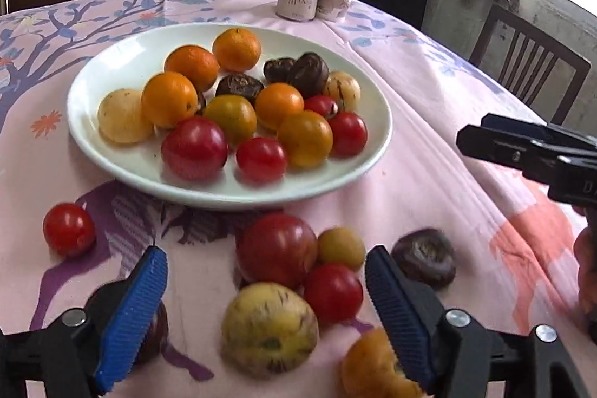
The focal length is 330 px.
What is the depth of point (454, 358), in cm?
5.8
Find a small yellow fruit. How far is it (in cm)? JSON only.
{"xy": [340, 246], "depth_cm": 16.5}
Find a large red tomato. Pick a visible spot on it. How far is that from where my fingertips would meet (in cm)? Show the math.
Where the fingertips would meet: pixel (264, 254), depth ≈ 13.1 cm
Large red tomato: pixel (277, 249), depth ≈ 14.8 cm
Ahead = object depth - fingertip depth = 14.8 - 13.1 = 1.7 cm
Right of the fingertips ≈ 0.6 cm
Down from the fingertips ≈ 0.2 cm
Total distance = √(ahead² + right² + down²) = √(1.7² + 0.6² + 0.2²) = 1.8 cm
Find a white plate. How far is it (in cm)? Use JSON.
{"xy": [136, 58], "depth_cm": 29.0}
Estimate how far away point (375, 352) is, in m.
0.118
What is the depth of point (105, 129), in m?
0.205
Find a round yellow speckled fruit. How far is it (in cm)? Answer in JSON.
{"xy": [268, 325], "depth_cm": 11.6}
